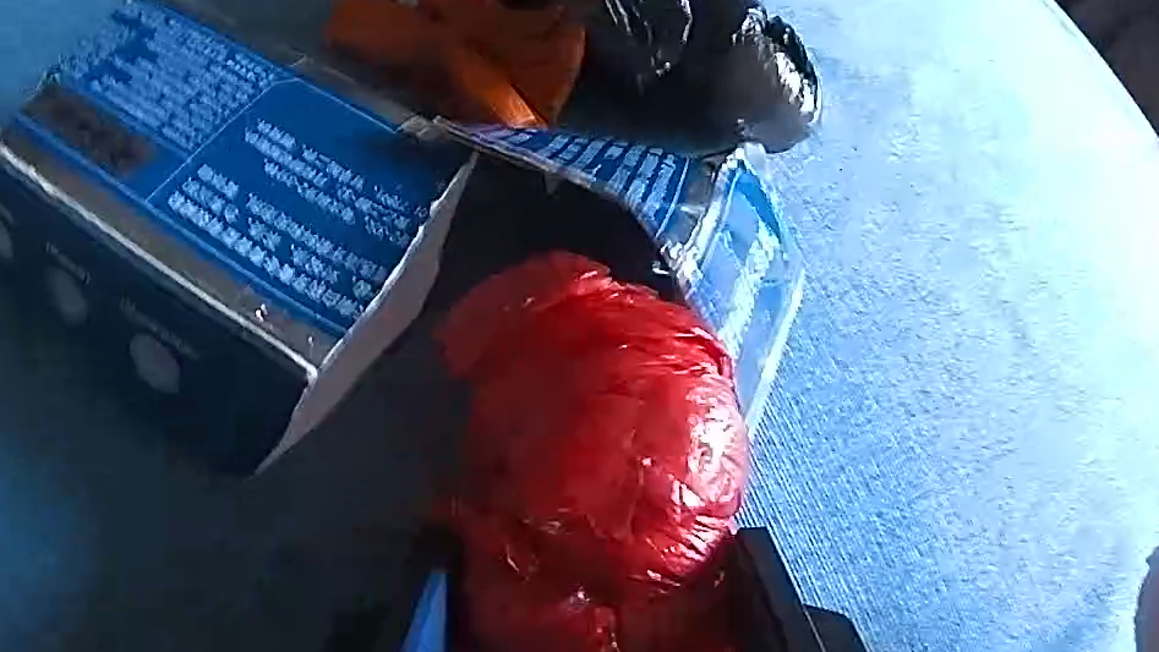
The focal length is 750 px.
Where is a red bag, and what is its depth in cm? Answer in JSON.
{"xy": [597, 497], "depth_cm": 10.5}
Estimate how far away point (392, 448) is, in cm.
14.2
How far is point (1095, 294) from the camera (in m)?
0.247
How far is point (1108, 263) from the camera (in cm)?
26.2
